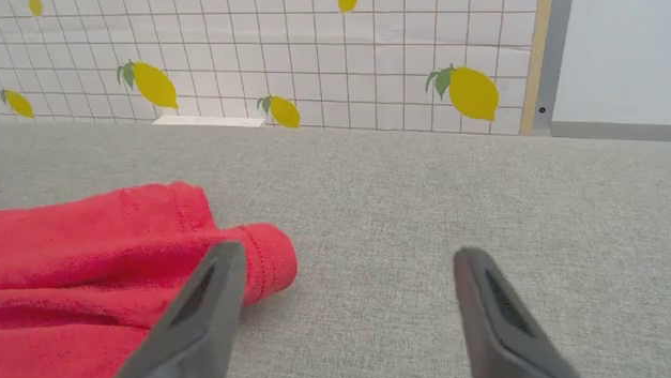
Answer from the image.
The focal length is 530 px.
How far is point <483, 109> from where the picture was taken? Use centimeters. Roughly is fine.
89 centimeters.
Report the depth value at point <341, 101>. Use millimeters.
940 millimeters.
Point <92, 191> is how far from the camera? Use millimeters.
343 millimeters.
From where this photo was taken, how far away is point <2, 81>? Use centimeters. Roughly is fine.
108 centimeters.
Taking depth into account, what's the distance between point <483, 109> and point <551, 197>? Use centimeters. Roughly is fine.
61 centimeters.
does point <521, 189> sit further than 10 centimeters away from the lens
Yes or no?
Yes.
